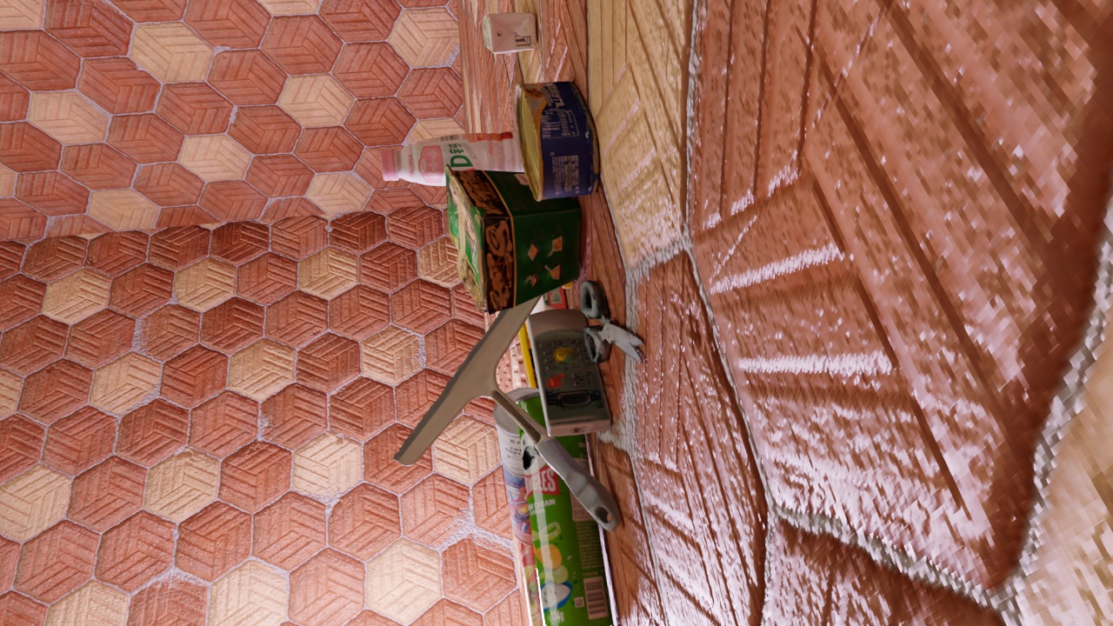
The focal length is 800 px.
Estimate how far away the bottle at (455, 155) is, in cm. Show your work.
Edge pixels: (382, 171), (519, 147)
True span across the view ≈ 18.7 cm
Span in the image = √((519 - 382)² + (171 - 147)²) = 139 px
Distance = focal length · true span / span in the image = 800 · 18.7 / 139 = 107.6 cm
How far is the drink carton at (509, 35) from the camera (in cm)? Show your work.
Edge pixels: (483, 33), (536, 33)
True span across the view ≈ 6.2 cm
Span in the image = 536 - 483 = 53 px
Distance = focal length · true span / span in the image = 800 · 6.2 / 53 = 93.6 cm
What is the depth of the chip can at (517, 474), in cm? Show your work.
Edge pixels: (527, 387), (521, 542)
True span across the view ≈ 18.6 cm
Span in the image = √((527 - 521)² + (542 - 387)²) = 155 px
Distance = focal length · true span / span in the image = 800 · 18.6 / 155 = 96.0 cm
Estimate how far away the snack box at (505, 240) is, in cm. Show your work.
Edge pixels: (493, 171), (493, 313)
True span across the view ≈ 13.4 cm
Span in the image = 313 - 171 = 142 px
Distance = focal length · true span / span in the image = 800 · 13.4 / 142 = 75.5 cm
